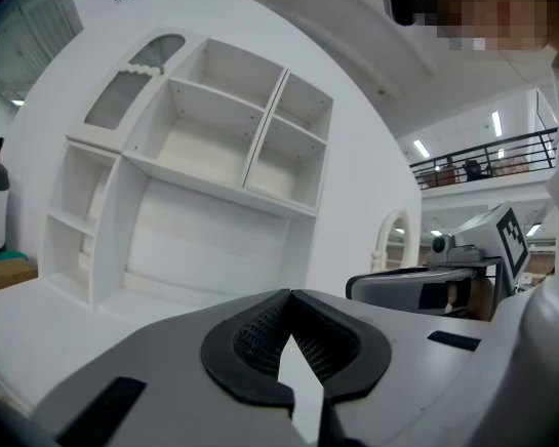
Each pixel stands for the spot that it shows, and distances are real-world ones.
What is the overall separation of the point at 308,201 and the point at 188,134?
0.618m

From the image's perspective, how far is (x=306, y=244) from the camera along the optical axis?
0.582 meters

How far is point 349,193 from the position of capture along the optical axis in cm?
94.7

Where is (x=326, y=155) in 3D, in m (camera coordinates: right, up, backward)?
(0.190, 0.276, -0.577)

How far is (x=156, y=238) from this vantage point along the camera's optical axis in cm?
55.5

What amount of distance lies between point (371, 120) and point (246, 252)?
1.524m

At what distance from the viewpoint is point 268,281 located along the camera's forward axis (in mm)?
732

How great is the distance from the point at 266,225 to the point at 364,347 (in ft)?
2.292

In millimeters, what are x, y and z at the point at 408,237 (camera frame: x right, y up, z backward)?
(1194, -142, -1181)

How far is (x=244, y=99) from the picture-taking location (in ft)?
2.205

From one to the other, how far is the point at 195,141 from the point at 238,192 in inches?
15.51

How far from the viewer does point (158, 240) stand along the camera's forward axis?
0.558 m

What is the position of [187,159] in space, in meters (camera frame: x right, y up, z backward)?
(-0.406, 0.276, -0.593)

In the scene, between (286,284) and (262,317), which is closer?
(262,317)

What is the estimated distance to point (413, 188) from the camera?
1.406 m

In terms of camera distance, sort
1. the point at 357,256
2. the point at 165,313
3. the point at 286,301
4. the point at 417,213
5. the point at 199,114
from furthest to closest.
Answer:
1. the point at 417,213
2. the point at 357,256
3. the point at 199,114
4. the point at 165,313
5. the point at 286,301

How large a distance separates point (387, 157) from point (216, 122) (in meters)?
1.415

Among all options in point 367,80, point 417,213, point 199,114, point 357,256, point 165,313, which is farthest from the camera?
point 367,80

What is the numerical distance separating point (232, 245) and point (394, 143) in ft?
5.889

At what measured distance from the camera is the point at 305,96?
0.639 meters

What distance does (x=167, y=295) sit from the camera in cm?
54.6

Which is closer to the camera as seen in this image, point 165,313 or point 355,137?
point 165,313

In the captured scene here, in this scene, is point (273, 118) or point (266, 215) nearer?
point (273, 118)
